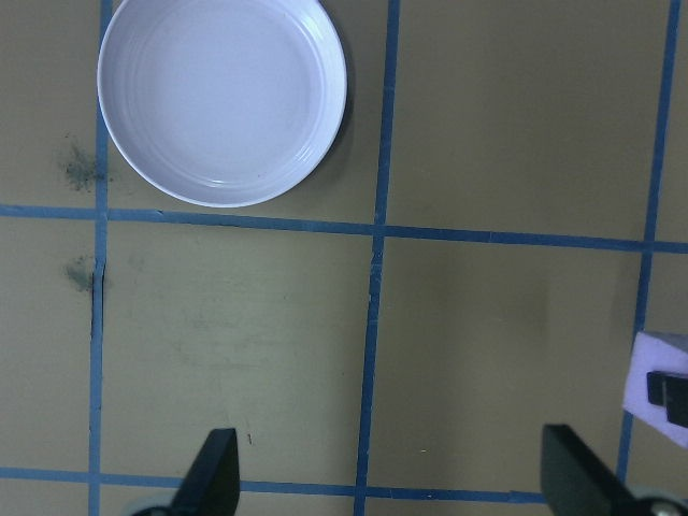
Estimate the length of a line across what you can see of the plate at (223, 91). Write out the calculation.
Actual size ≈ 19.4 cm
Edge pixels: (100, 103), (344, 103)
Apparent size = 344 - 100 = 244 px
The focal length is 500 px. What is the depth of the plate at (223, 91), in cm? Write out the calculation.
Depth = focal length · actual size / apparent size = 500 · 19.4 / 244 = 39.8 cm
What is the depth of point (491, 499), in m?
0.454
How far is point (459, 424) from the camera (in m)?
0.448
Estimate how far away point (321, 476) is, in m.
0.449
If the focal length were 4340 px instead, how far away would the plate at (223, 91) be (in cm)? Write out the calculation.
Depth = focal length · actual size / apparent size = 4340 · 19.4 / 244 = 345.1 cm
